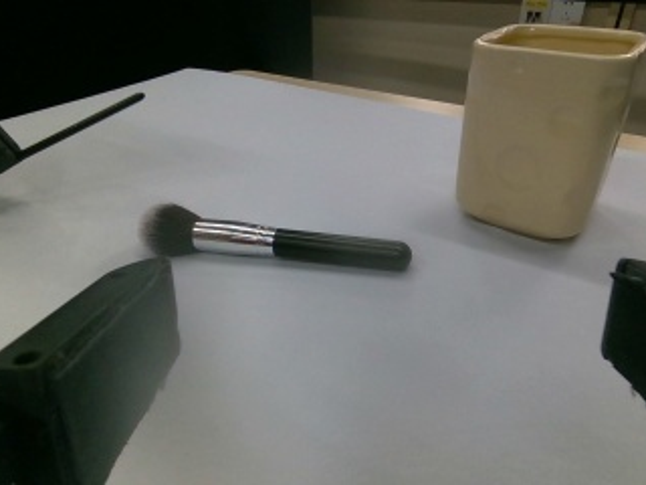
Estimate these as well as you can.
Which object lies further away from the lens, the powder brush at <275, 241> or the cream cup at <546, 126>? The powder brush.
Which object lies further away from the lens, the point at <118, 346> or the point at <69, 166>? The point at <69, 166>.
Which object lies further away from the lens, the point at <352, 227> or the point at <497, 457>? The point at <352, 227>.
Which object lies further away from the lens, the point at <443, 366> or the point at <630, 354>? The point at <443, 366>.
Along the viewing direction, how far away is the point at <237, 100>? 539 mm.
Judging from the image, how far is the powder brush at <275, 241> from the point at <118, 346>? 189 mm.
